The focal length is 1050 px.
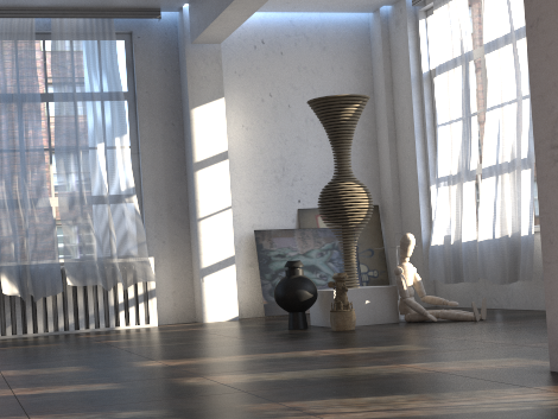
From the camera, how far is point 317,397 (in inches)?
196

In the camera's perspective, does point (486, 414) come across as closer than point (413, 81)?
Yes

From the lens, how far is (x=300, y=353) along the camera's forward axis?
24.8 feet

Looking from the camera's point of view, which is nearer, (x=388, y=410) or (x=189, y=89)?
(x=388, y=410)

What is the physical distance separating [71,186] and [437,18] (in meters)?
4.86

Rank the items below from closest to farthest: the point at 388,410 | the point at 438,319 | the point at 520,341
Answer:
the point at 388,410 → the point at 520,341 → the point at 438,319

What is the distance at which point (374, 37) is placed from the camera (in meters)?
14.3

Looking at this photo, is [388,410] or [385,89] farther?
[385,89]

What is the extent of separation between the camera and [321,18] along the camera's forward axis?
46.6 feet

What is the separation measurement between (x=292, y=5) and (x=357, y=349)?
277 inches

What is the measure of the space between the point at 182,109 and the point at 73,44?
5.25ft

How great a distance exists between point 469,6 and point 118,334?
5.57 metres

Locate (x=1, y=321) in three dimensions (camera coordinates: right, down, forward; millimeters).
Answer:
(-3286, 1323, 12346)

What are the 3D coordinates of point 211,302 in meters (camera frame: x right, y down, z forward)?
(-0.84, 1.16, 13.09)

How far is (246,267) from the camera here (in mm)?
13652

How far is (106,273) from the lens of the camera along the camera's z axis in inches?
481

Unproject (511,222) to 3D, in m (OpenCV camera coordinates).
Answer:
(2.42, 0.14, 11.05)

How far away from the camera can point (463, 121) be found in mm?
12244

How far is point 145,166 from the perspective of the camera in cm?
1334

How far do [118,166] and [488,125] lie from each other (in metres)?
4.48

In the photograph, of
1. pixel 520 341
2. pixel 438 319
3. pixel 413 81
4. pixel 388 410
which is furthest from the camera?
pixel 413 81

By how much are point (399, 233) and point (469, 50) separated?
114 inches

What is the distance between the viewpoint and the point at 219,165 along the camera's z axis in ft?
43.5
